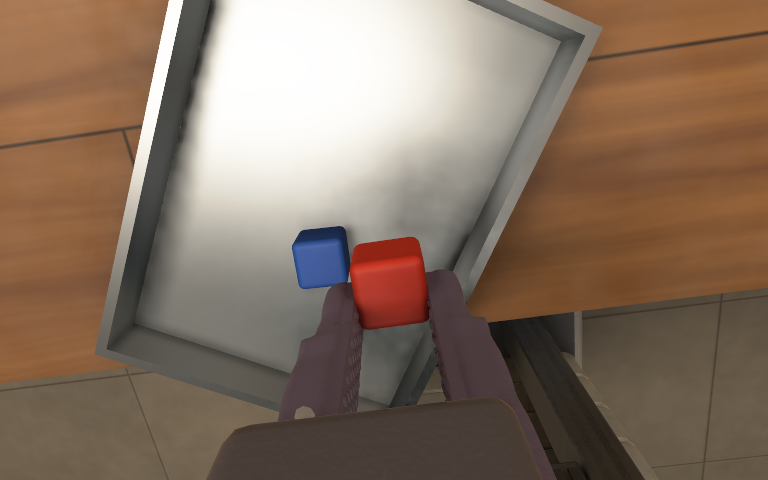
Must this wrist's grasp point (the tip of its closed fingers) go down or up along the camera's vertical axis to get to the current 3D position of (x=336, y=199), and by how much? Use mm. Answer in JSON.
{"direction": "up", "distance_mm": 41}

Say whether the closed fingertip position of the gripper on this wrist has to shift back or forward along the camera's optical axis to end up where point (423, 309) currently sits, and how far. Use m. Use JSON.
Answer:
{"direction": "back", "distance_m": 0.020}

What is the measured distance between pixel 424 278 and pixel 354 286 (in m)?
0.02

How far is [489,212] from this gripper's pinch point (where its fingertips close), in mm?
75

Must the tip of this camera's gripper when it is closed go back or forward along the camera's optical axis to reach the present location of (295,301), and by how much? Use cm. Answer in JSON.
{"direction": "forward", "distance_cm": 7.8}

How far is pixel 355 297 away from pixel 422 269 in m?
0.02

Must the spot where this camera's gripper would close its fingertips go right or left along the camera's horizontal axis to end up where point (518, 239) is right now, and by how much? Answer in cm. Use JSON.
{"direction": "right", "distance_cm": 6.7}

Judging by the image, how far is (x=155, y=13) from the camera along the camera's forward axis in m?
0.20

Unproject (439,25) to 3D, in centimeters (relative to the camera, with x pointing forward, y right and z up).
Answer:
(20.1, 2.4, 9.5)

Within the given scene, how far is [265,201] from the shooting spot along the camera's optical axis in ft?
0.75

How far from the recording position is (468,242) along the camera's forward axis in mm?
231

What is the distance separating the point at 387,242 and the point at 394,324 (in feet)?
0.09

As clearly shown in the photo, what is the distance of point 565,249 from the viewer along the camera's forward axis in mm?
240

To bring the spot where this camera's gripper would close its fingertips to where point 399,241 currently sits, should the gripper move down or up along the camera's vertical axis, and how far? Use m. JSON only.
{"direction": "up", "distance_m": 0.020}

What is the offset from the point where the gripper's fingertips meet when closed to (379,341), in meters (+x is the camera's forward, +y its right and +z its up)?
(0.086, -0.006, -0.035)

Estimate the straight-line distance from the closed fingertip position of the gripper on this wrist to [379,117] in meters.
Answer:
0.09

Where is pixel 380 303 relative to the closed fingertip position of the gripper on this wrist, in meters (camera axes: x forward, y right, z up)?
(-0.021, -0.005, 0.001)

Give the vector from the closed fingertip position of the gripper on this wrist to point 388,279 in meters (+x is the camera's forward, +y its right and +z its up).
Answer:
(-0.023, -0.002, 0.008)

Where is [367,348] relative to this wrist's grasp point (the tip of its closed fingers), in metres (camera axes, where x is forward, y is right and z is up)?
(0.087, -0.013, -0.040)

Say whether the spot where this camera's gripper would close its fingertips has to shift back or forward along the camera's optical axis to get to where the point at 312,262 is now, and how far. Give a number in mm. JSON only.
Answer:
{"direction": "forward", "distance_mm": 45}
